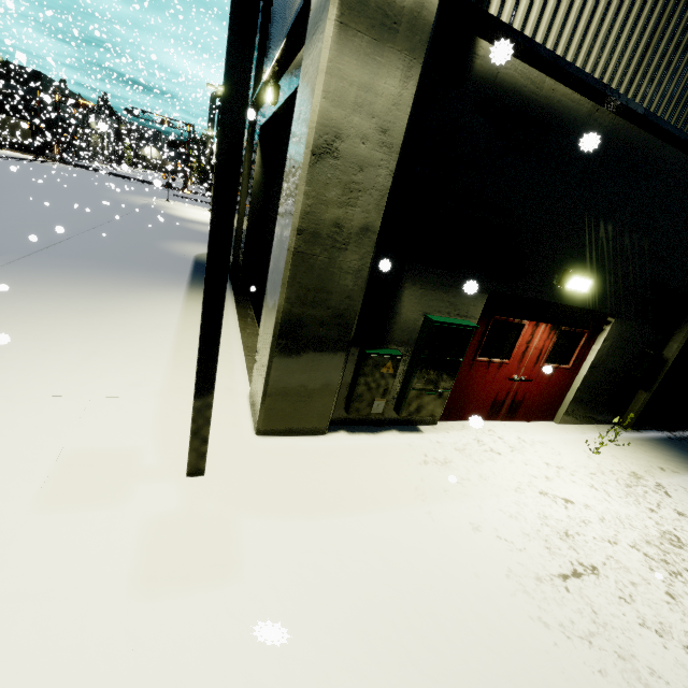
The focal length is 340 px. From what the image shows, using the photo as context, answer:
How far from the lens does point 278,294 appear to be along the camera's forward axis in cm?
382

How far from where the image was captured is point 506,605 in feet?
10.2

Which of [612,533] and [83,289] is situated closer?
[612,533]

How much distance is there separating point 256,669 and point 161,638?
2.19 ft

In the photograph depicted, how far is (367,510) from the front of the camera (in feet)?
12.3

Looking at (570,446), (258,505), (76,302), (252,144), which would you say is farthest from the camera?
(252,144)

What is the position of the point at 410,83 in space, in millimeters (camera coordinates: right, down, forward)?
(636, -2507, 3309)

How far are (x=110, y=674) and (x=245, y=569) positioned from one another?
0.99 metres

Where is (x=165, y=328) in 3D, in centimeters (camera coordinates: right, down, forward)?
(-352, -31, 677)

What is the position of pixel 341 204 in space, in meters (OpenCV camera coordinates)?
(-0.03, -1.44, 3.57)

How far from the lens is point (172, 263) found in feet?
37.7

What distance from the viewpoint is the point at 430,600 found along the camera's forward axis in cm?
299

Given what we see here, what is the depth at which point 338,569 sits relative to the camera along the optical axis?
10.00 ft

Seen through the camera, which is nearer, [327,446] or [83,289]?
[327,446]

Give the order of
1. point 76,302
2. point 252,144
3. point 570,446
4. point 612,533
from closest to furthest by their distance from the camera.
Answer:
point 612,533 < point 570,446 < point 76,302 < point 252,144

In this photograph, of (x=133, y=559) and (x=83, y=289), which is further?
(x=83, y=289)

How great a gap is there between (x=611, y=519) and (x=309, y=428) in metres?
4.20

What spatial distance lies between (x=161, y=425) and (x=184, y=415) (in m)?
0.31

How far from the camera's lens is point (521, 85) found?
3879 millimetres

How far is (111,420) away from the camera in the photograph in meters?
4.07

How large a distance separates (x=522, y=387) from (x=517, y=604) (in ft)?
12.8

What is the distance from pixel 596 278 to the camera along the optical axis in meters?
5.56

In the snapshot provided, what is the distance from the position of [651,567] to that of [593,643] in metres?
1.69
